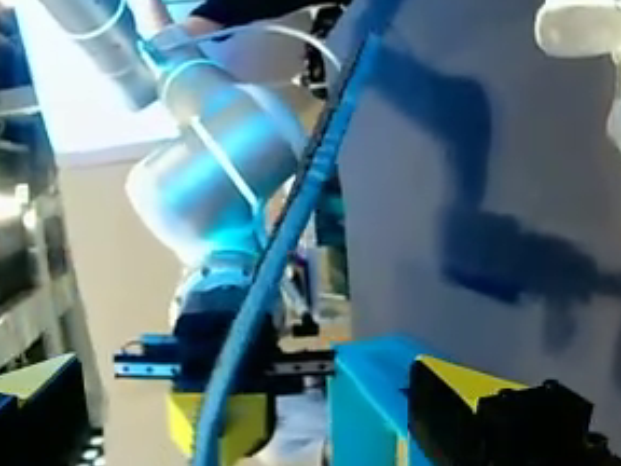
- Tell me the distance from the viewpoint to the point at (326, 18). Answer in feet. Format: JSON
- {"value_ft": 5.1}
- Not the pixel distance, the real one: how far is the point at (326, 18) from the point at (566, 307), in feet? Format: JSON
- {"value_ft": 4.8}
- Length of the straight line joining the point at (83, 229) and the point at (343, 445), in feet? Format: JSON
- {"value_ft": 6.6}
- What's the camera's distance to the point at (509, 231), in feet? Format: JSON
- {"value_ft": 1.6}
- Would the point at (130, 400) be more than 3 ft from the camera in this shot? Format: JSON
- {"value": true}
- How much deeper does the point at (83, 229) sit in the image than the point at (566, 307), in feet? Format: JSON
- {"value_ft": 6.2}
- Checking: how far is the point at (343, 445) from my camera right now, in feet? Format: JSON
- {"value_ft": 2.7}
